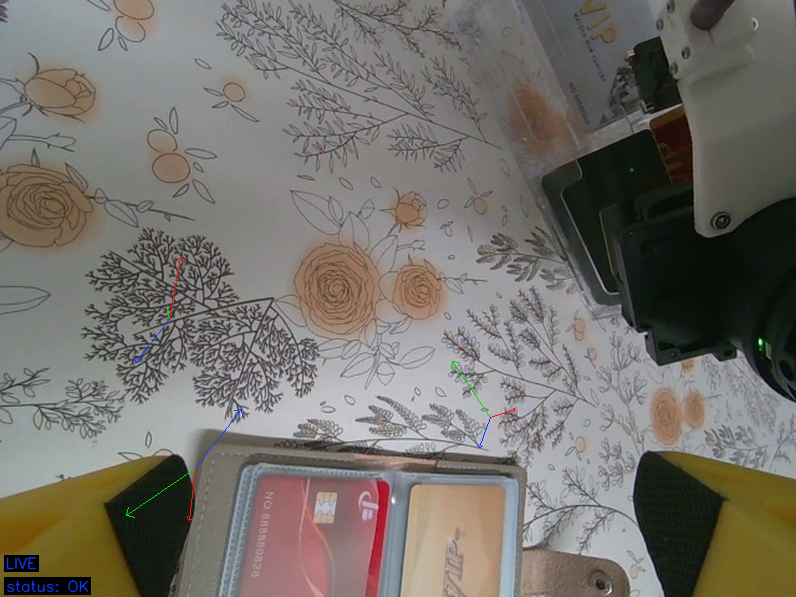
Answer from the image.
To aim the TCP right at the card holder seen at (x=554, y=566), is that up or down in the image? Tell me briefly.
Camera frame says down.
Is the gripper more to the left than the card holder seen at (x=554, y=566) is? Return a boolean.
true
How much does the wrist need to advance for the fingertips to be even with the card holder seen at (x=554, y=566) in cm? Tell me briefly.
9.0 centimetres along the approach axis.
